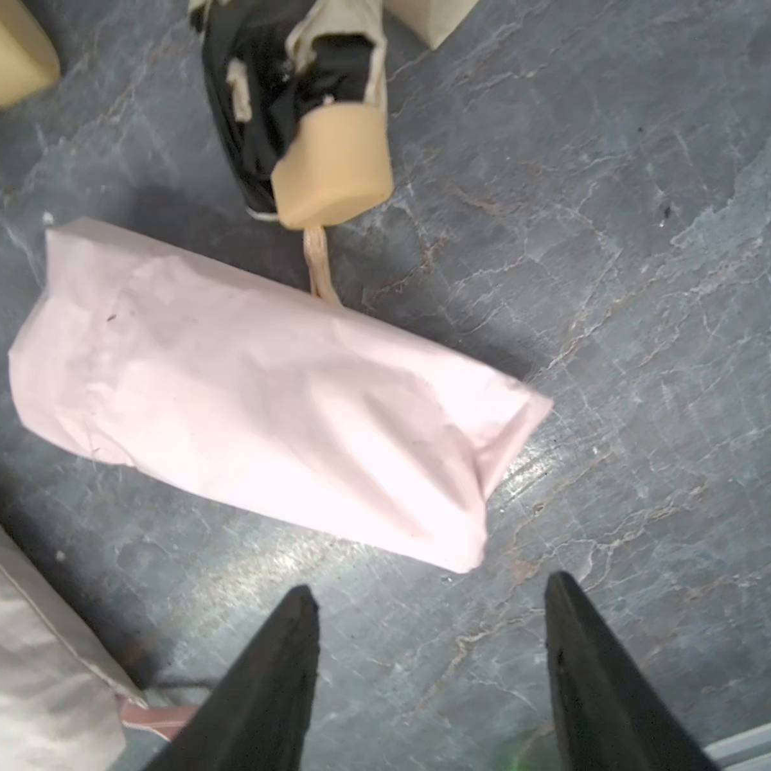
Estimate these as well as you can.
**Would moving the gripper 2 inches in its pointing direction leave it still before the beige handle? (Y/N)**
Y.

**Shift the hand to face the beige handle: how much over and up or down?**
Left by 1.1 inches, up by 3.1 inches.

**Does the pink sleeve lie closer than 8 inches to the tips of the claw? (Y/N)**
Y.

